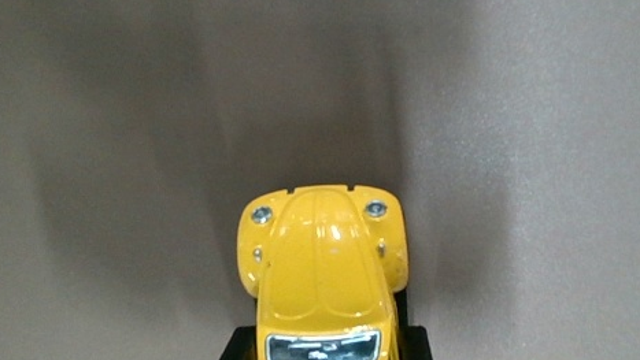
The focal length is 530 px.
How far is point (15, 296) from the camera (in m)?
0.166
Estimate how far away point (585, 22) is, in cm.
14.6
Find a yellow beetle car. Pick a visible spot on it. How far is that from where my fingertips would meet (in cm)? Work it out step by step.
Where the fingertips would meet: pixel (331, 351), depth ≈ 16.4 cm
Yellow beetle car: pixel (322, 248), depth ≈ 13.1 cm
Forward = object depth − fingertip depth = 13.1 − 16.4 = -3.3 cm
Right of the fingertips ≈ 0.0 cm
Down from the fingertips ≈ -3.7 cm
Total distance = √(forward² + right² + down²) = √((-3.3)² + 0.0² + (-3.7)²) = 5.0 cm
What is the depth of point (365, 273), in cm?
13.0
